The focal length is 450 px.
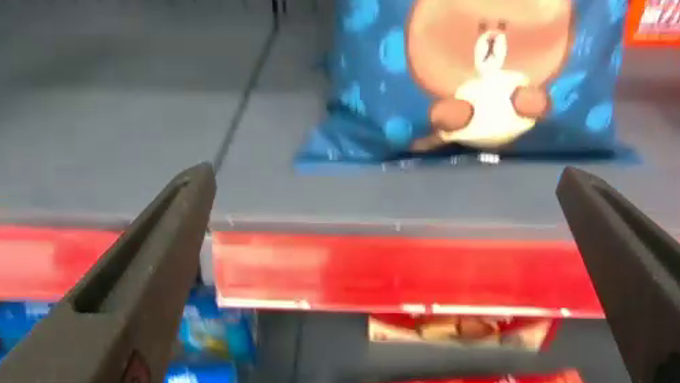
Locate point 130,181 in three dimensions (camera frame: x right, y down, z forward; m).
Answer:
(-0.110, -0.005, 0.240)

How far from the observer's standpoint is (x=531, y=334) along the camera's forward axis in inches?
21.44

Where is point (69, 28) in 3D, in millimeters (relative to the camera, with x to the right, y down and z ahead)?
(-227, -138, 384)

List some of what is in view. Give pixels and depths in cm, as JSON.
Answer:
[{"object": "bear-print bag", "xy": [471, 58], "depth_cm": 18.4}]

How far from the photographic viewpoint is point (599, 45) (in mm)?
190

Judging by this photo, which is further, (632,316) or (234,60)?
(234,60)

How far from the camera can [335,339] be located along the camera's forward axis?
58.2cm

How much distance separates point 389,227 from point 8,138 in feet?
0.77

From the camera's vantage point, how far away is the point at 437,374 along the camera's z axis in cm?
54.0

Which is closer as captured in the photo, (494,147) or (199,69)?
(494,147)

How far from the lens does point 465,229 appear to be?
7.97 inches

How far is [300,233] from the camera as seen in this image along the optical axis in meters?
0.21

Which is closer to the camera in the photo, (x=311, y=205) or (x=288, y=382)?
(x=311, y=205)

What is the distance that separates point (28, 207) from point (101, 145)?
5.4 cm

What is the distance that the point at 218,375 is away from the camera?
1.470 ft

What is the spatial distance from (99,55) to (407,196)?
0.28 m

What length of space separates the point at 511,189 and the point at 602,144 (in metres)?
0.06

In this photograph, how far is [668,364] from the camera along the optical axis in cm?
7.5
